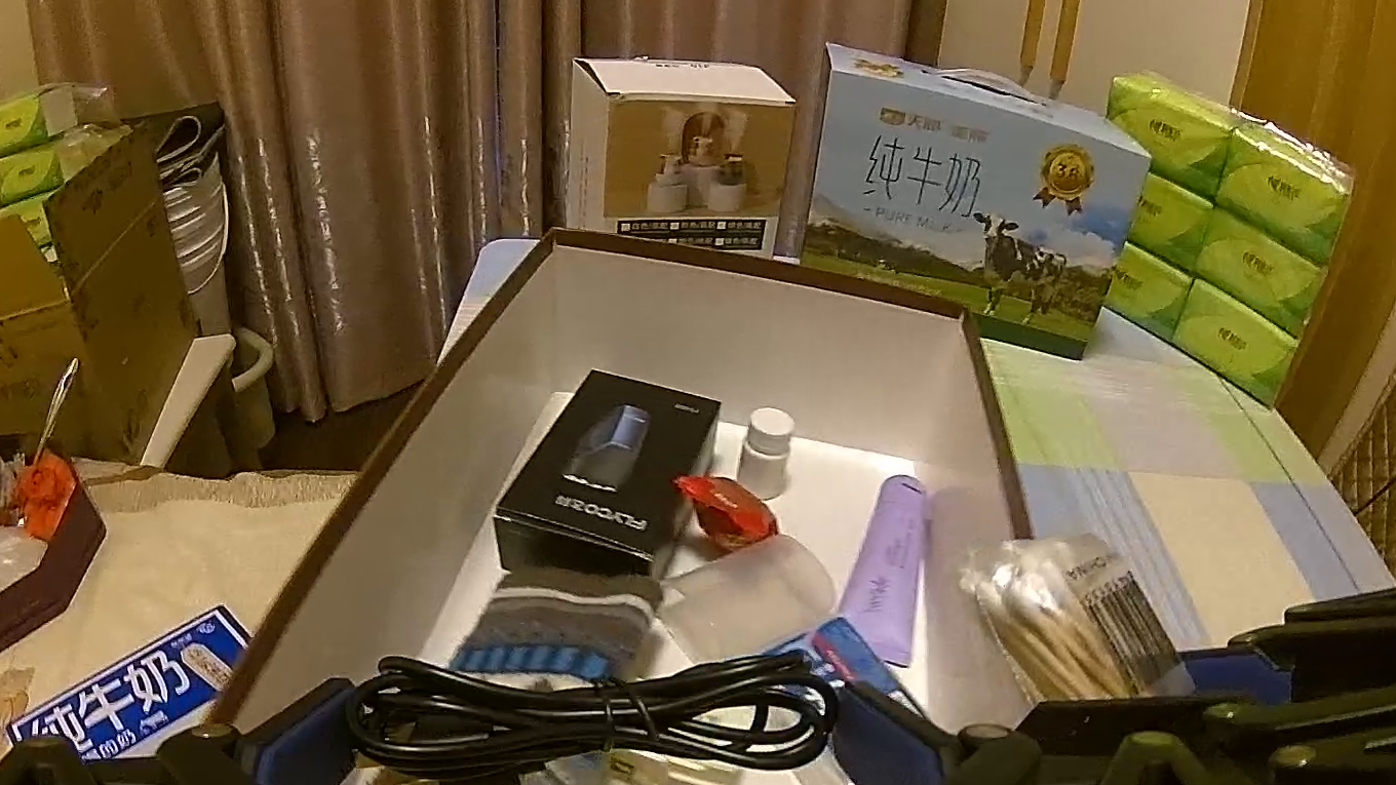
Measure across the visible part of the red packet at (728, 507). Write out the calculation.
Real span ~ 3.9 cm
Edges: (709, 475), (750, 545)
Apparent span = sqrt((750 - 709)**2 + (545 - 475)**2) = 81 px
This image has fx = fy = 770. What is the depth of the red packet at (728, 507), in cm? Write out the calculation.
Distance from the camera = focal length * real span / apparent span = 770 * 3.9 / 81 = 37.1 cm
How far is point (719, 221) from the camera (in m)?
0.50
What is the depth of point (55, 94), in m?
0.80
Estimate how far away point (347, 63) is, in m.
1.20
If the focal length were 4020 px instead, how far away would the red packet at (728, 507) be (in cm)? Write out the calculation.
Distance from the camera = focal length * real span / apparent span = 4020 * 3.9 / 81 = 193.6 cm
